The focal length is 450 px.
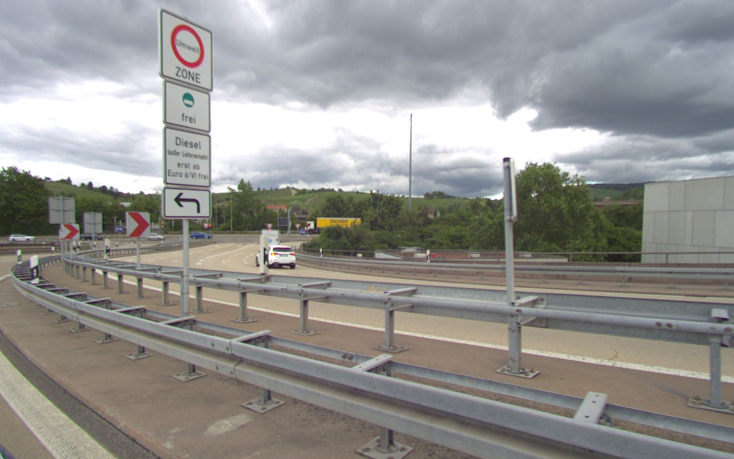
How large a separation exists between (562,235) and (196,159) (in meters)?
70.6

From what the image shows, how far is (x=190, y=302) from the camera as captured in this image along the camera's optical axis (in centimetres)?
823

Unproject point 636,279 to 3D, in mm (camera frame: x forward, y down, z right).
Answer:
(15585, 1670, 9294)

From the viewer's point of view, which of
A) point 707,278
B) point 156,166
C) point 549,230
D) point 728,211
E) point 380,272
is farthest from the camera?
point 549,230

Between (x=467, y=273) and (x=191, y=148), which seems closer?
(x=191, y=148)

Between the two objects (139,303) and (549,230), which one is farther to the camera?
(549,230)

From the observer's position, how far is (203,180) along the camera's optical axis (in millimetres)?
6180

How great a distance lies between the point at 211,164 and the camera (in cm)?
632

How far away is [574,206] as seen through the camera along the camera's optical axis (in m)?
58.9

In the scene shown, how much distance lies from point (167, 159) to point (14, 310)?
698cm

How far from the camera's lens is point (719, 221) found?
55.0 metres

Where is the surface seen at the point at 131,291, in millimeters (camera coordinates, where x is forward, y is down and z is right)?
(10174, 1410, -5492)

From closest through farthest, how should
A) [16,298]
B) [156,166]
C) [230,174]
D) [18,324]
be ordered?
[156,166] < [230,174] < [18,324] < [16,298]

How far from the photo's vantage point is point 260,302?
8984 millimetres

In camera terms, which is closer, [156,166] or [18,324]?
[156,166]

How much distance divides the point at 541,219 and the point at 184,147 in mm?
62480

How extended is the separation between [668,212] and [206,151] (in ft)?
232

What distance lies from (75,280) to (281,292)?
10.2 m

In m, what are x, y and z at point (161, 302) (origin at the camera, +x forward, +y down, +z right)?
(8.18, 1.31, -3.83)

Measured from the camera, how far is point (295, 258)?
2649 cm

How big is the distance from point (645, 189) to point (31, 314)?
74.4m

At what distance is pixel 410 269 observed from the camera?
2154cm

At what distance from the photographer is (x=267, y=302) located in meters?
9.21
